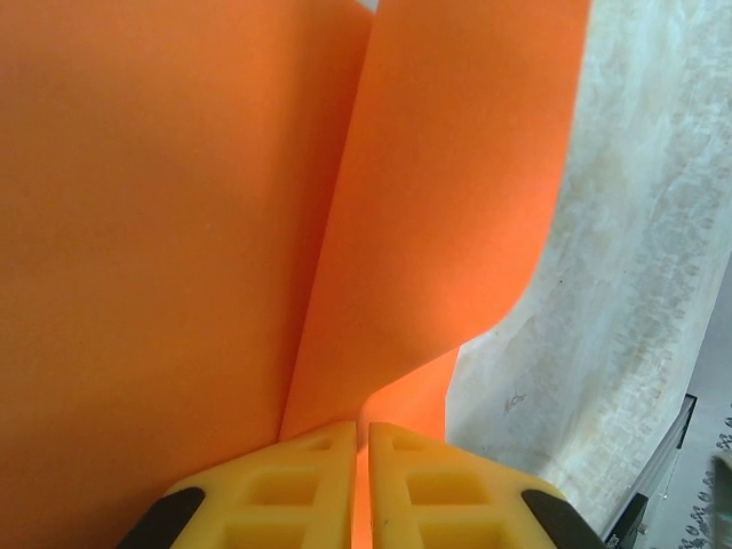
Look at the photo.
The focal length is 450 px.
Q1. Tell me the distance from the viewpoint to the spot at 510,188. Measure in inches.
A1. 3.6

Q2. Camera distance of the table near 641,285 in inches?
A2. 9.1

Q3. Does the camera see the spot at 121,428 at a greater distance than the spot at 486,235? Return a boolean.
A3. false

Q4. What's the range from the camera to the spot at 475,116 in inches?
A4. 3.2

Q5. Guess how far the spot at 544,52 is from the lens. Measure in inches.
A5. 3.4

Q6. How far is the spot at 176,193 from me, looking through this camera in inches?
A6. 2.2

Q7. If I'm looking through this camera, how far away is the spot at 682,105 in inches?
A7. 7.7

